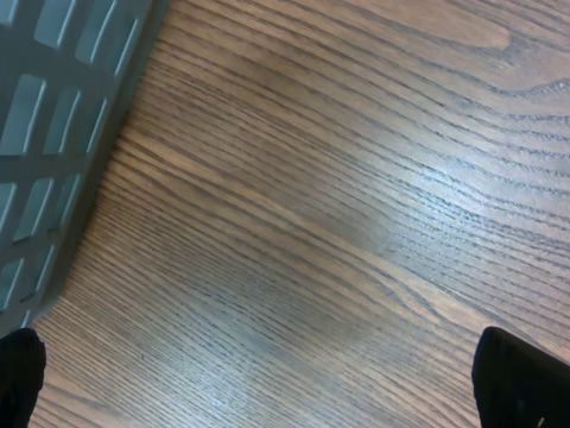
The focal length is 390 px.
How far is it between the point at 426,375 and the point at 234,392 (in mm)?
108

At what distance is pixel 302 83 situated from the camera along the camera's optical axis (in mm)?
205

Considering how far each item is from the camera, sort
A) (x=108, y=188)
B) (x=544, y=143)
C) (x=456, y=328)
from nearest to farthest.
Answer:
(x=456, y=328) < (x=544, y=143) < (x=108, y=188)

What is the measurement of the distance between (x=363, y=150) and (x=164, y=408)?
192 millimetres

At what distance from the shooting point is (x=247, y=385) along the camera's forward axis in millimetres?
223

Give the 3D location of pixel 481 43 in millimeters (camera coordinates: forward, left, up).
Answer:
(196, -95, 83)

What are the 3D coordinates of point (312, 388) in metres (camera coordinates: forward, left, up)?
(0.220, -0.015, -0.099)

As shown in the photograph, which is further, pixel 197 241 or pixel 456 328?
pixel 197 241

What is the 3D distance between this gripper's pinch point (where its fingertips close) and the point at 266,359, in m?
0.135

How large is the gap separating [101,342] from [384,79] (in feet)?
0.733

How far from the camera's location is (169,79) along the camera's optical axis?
0.210 meters

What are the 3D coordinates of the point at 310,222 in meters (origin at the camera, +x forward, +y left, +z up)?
(0.211, -0.013, -0.005)

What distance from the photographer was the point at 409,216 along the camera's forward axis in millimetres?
207

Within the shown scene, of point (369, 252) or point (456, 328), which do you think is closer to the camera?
point (456, 328)

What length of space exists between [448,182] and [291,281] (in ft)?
0.315

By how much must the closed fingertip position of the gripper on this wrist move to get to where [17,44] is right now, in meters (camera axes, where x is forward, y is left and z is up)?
(0.020, 0.076, 0.088)

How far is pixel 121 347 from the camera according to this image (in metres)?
0.228

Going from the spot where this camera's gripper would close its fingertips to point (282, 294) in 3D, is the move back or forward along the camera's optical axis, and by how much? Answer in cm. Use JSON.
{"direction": "forward", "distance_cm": 12.2}

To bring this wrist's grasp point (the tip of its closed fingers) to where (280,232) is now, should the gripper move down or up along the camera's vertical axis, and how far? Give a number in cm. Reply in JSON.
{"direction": "up", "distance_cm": 2.4}

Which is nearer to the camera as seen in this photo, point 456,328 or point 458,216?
point 456,328

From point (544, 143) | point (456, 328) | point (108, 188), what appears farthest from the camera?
point (108, 188)

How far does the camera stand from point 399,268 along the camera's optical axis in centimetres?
21.0

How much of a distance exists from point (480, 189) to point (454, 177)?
0.014 metres

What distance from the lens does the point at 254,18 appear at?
203 millimetres

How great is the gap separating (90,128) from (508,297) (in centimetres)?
22.9

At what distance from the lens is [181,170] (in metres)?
0.214

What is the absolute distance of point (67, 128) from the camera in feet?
0.540
